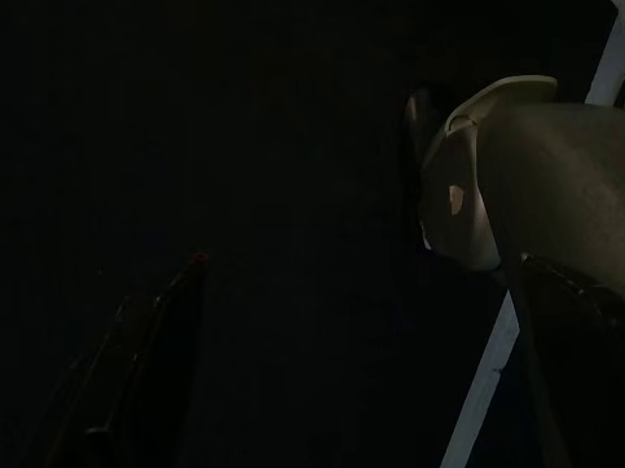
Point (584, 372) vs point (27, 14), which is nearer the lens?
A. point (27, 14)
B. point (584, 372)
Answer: B. point (584, 372)
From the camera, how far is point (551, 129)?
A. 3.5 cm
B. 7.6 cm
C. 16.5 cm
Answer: C. 16.5 cm
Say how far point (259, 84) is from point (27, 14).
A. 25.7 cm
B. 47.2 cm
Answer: A. 25.7 cm
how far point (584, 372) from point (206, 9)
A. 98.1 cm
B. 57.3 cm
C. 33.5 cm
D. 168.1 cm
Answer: B. 57.3 cm
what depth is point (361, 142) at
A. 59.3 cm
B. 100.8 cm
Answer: A. 59.3 cm
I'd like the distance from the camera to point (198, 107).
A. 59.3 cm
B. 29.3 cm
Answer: A. 59.3 cm
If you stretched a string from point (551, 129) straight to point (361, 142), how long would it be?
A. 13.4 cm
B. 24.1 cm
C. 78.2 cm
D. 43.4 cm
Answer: D. 43.4 cm
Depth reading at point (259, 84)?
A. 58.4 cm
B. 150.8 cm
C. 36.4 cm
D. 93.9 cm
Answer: A. 58.4 cm
